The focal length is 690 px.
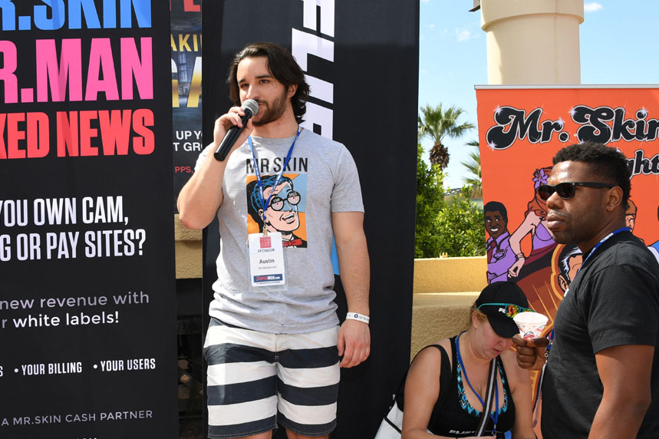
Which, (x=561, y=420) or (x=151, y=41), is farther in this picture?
(x=151, y=41)

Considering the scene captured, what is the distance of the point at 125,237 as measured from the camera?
2973 millimetres

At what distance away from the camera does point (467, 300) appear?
4116mm

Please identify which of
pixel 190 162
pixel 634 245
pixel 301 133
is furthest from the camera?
pixel 190 162

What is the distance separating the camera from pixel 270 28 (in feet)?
10.5

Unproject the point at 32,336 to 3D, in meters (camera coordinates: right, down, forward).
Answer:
(-1.28, 0.50, 2.91)

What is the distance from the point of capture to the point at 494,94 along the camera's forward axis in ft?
11.9

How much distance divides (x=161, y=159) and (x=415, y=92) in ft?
4.16

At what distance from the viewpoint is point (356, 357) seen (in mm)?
2610

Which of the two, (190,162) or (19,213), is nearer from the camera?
(19,213)

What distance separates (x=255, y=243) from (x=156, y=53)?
41.9 inches

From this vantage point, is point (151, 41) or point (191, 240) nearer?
point (151, 41)

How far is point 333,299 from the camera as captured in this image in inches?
109

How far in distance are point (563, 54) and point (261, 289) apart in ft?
14.4

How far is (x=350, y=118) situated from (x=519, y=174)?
37.0 inches

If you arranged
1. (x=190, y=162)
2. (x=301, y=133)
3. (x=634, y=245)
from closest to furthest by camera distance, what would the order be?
1. (x=634, y=245)
2. (x=301, y=133)
3. (x=190, y=162)

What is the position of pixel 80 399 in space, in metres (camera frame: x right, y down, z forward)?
(-1.07, 0.78, 2.93)

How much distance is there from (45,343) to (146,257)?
562mm

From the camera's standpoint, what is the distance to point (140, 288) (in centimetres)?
298

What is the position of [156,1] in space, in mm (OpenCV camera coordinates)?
(-759, -959, 3020)

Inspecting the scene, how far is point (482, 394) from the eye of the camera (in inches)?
118

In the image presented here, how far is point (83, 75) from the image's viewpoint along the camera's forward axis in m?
2.95

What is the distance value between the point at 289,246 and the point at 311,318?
0.28 meters
